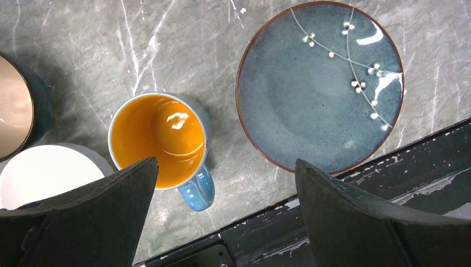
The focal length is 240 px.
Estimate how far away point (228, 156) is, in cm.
32.8
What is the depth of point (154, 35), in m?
0.30
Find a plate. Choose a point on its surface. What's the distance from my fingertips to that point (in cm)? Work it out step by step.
Where the fingertips would meet: at (224, 163), depth ≈ 14.9 cm
Plate: at (319, 85), depth ≈ 31.3 cm
Ahead = object depth - fingertip depth = 31.3 - 14.9 = 16.4 cm
Right of the fingertips ≈ 11.7 cm
Down from the fingertips ≈ -8.1 cm
Distance = sqrt(ahead^2 + right^2 + down^2) = sqrt(16.4^2 + 11.7^2 + (-8.1)^2) = 21.7 cm
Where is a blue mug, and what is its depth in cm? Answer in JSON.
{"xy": [131, 133], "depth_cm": 24.0}
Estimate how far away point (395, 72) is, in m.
0.30
